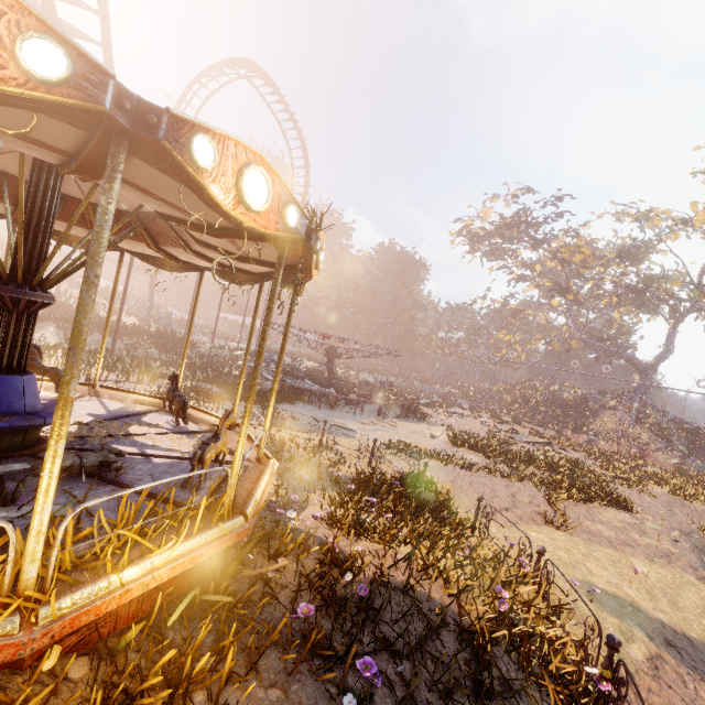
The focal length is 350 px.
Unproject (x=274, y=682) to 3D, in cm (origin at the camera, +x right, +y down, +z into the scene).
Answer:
(-76, 321, 343)

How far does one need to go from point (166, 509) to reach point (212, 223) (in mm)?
3464

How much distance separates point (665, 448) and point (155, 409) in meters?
41.0

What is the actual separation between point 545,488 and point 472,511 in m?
6.06

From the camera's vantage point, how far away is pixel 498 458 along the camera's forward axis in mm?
15102

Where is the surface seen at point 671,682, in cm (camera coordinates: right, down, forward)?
(475, 491, 525)

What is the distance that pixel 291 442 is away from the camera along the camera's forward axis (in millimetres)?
11844

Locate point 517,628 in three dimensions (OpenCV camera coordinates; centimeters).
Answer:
(207, 347, 443)

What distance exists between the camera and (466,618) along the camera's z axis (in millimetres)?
4531

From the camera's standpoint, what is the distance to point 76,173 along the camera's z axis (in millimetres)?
3312

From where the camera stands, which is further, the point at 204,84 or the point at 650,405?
the point at 650,405

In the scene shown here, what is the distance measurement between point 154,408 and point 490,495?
9957 mm

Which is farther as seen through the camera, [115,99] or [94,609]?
[94,609]

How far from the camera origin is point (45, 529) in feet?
8.29

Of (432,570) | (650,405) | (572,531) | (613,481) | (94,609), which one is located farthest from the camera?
(650,405)

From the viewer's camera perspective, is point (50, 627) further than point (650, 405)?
No

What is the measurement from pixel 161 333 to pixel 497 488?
27379 millimetres

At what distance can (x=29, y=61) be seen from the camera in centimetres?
195

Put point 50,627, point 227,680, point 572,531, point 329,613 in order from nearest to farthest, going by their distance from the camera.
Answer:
point 50,627 < point 227,680 < point 329,613 < point 572,531

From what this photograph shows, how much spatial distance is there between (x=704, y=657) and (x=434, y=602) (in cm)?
555

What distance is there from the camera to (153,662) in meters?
3.32

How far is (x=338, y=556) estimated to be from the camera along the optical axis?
17.1 feet

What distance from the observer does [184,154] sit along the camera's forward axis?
2.58 metres
